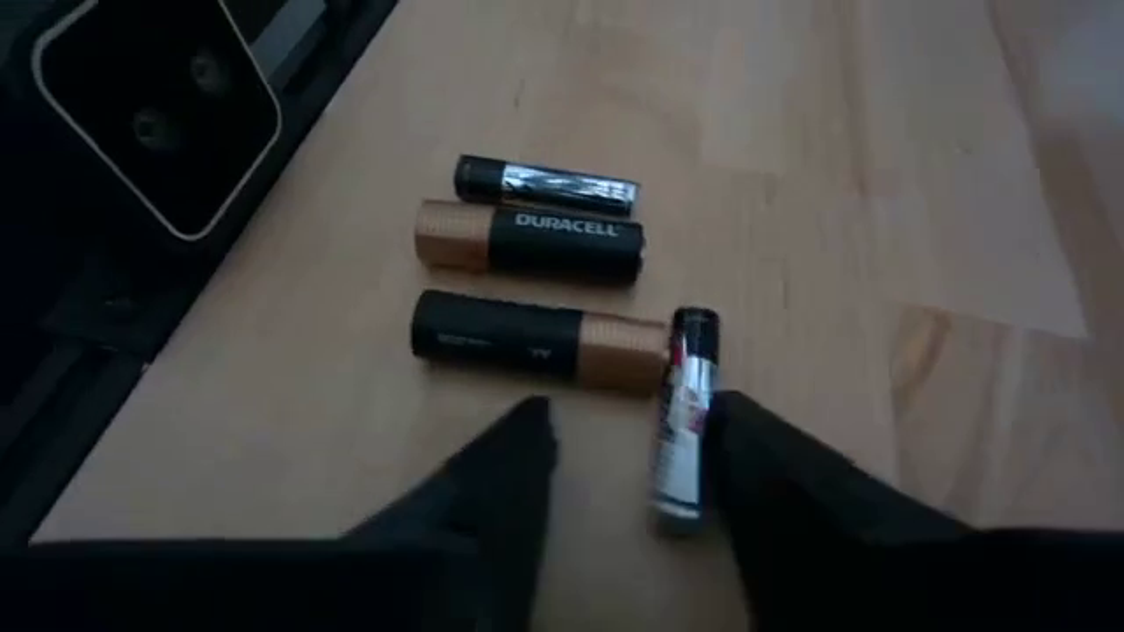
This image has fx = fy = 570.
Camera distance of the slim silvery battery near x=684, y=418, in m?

0.091m

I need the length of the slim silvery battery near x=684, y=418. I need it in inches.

1.4in

